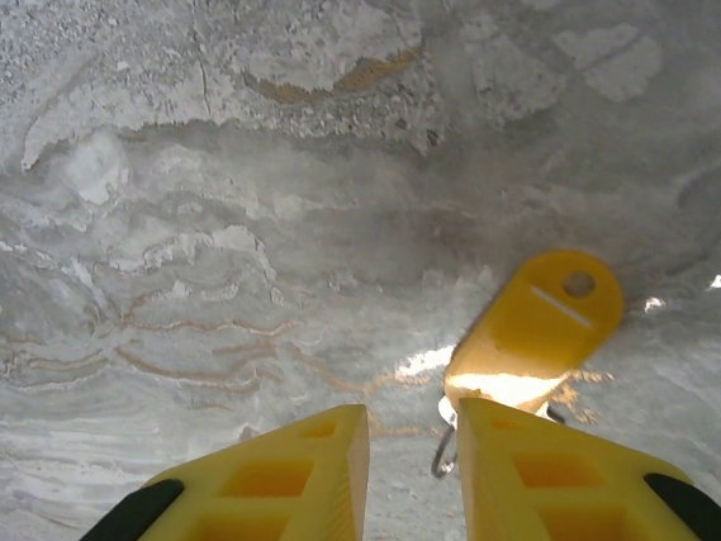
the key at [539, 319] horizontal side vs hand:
Right
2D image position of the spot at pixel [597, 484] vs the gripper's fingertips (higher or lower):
Lower
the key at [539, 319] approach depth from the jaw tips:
15 millimeters
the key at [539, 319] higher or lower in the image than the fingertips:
Higher
